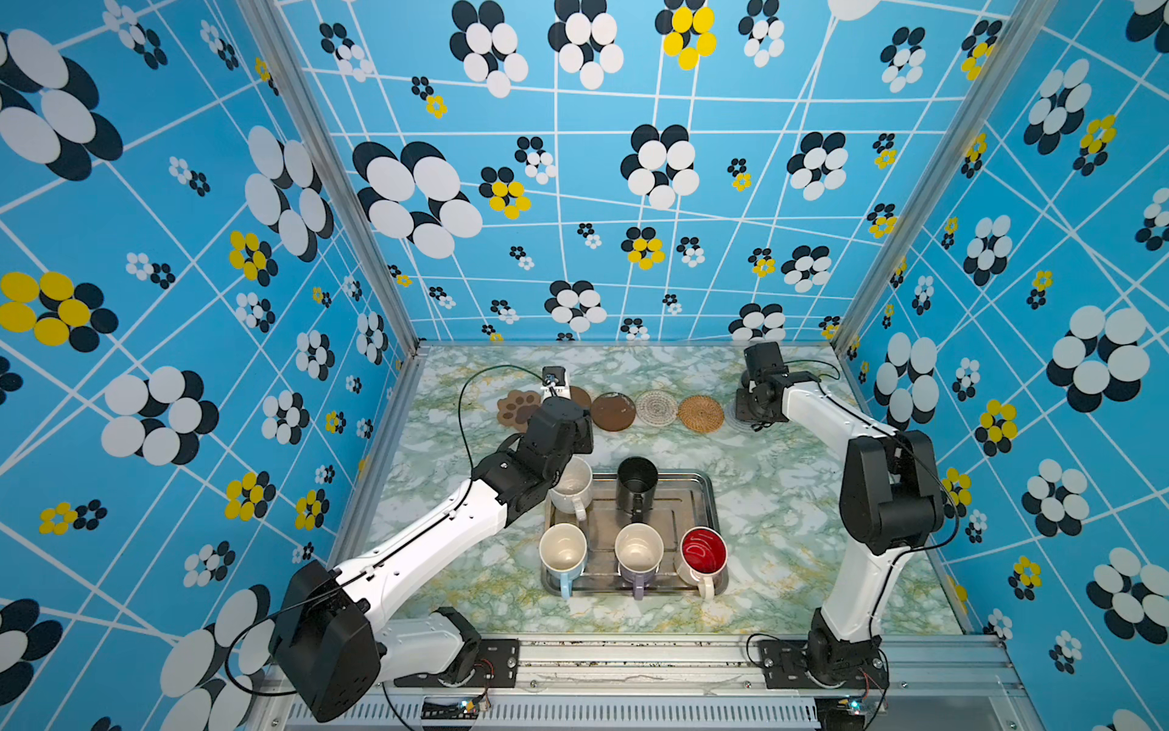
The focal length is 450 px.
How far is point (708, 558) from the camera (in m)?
0.858
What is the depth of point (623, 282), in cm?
112.4
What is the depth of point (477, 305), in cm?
118.3
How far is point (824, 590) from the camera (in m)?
0.828
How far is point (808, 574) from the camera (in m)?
0.848
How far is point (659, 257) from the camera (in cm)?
107.3
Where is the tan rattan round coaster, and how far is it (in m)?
(700, 413), 1.080 m
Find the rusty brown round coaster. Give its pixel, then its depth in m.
(613, 410), 1.089 m
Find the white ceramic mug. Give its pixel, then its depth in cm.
(576, 485), 95.0 cm
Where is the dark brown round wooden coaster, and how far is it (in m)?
(579, 396), 1.113 m
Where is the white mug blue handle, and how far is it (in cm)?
(563, 548), 86.1 cm
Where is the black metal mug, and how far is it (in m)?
(637, 477), 0.918 m
